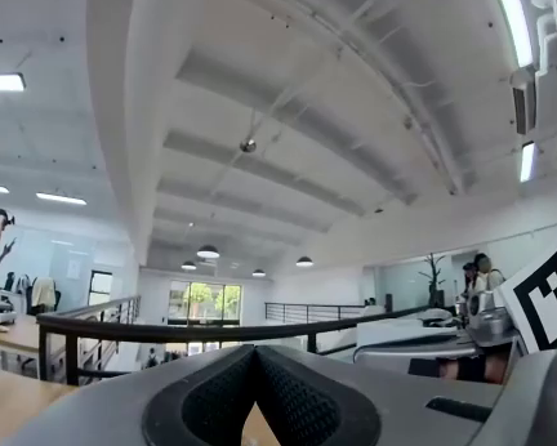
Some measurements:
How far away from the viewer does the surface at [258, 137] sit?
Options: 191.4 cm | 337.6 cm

337.6 cm

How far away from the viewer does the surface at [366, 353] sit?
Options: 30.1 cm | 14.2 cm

14.2 cm

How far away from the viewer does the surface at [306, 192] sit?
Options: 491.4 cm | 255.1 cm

491.4 cm

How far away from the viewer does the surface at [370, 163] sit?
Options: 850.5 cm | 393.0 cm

393.0 cm

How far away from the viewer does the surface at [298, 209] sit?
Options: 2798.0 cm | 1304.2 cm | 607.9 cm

607.9 cm

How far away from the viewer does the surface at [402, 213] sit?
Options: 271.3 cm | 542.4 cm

542.4 cm

